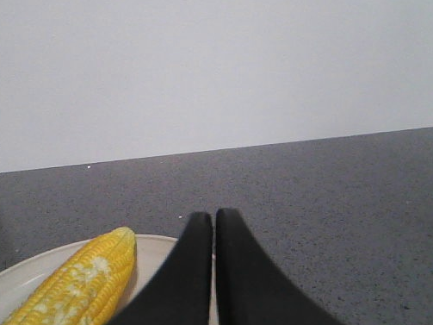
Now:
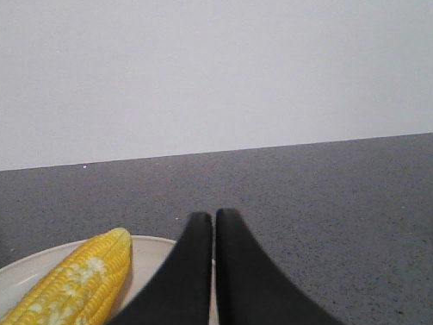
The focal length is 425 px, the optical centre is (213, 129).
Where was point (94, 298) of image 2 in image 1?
[98, 297]
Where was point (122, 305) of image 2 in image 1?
[126, 304]
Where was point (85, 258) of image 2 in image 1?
[89, 257]
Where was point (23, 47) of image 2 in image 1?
[25, 49]
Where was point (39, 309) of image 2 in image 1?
[43, 309]
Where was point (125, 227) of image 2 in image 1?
[129, 226]
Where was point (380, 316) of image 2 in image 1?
[386, 312]
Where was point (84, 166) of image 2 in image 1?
[88, 166]
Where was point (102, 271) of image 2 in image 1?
[107, 270]
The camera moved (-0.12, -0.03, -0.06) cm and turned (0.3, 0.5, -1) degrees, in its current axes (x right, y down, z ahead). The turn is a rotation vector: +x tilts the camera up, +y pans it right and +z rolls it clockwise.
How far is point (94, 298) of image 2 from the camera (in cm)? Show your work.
Same point in image 1: (98, 297)
Lens distortion: small
With the camera's turn undone = (98, 297) rotated by (-0.3, -0.5, 1) degrees = (91, 298)
Shift in x = 91 - 94 = -3 px, too small to triangulate
Estimated depth ≈ 26.4 cm
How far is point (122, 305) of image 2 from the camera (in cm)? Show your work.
Same point in image 1: (126, 304)
Lens distortion: small
With the camera's turn undone = (126, 304) rotated by (-0.3, -0.5, 1) degrees = (119, 305)
Shift in x = 119 - 122 = -3 px, too small to triangulate
Estimated depth ≈ 29.7 cm
